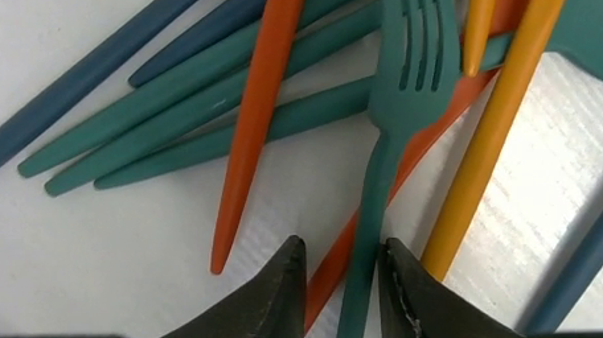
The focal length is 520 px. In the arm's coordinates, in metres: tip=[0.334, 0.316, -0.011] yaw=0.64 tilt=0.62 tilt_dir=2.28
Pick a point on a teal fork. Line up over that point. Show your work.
Teal fork: pixel (417, 73)
Where the gripper would land: (342, 250)
Gap right in the picture ≈ 0.019 m
Gap up in the picture ≈ 0.051 m
Picture right, in the arm's axes = (cos(yaw), sin(yaw)) = (cos(0.64), sin(0.64)) = (0.802, 0.597)
Picture up, in the arm's axes = (-sin(yaw), cos(yaw)) = (-0.597, 0.802)
Move = gap right × picture right + gap up × picture up = 0.019 × (0.802, 0.597) + 0.051 × (-0.597, 0.802) = (-0.015, 0.052) m
New position = tip + move = (0.334, 0.316) + (-0.015, 0.052) = (0.319, 0.368) m
Length of the move = √((-0.015)² + 0.052²) = 0.054 m
Already lined up (within 0.02 m)? 0.054 ≥ 0.02, so no
